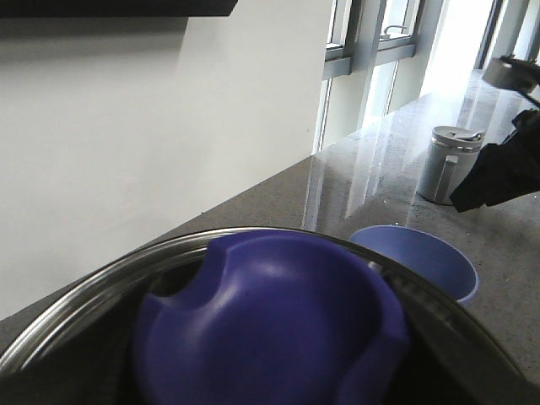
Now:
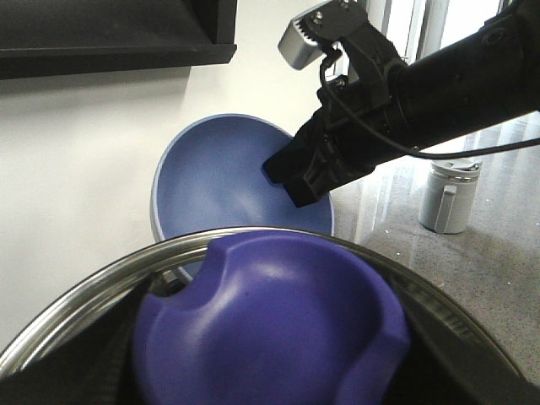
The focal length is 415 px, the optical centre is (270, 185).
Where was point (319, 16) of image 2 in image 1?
moved
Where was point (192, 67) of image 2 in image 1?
[190, 19]
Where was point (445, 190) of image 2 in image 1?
[447, 160]
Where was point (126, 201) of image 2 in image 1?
[119, 163]
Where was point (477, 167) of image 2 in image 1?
[479, 137]
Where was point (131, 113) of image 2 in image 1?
[123, 68]
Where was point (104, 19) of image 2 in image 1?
out of view
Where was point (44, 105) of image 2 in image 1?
[28, 54]
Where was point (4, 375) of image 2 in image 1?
on the gripper
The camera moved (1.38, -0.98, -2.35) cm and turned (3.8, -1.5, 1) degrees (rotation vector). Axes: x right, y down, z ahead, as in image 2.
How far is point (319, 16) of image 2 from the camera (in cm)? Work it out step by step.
Match in image 1: it moved, so can't triangulate
Depth ≈ 25.2 cm
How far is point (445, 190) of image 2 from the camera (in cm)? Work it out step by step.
Match in image 1: (447, 160)
Lens distortion: small
With the camera's turn undone = (447, 160) rotated by (-3.8, 1.5, -1) degrees = (459, 184)
Parallax in x = 459 - 445 = 14 px
Pixels from centre = 459 - 270 = 189 px
Depth = (focal length * move right - pixels from centre * move ahead) / parallax = (415 * 1.38 - 189 * (-2.35)) / 14 = (572.7 - (-444.15)) / 14 = 1016.85 / 14 = 72.6 cm
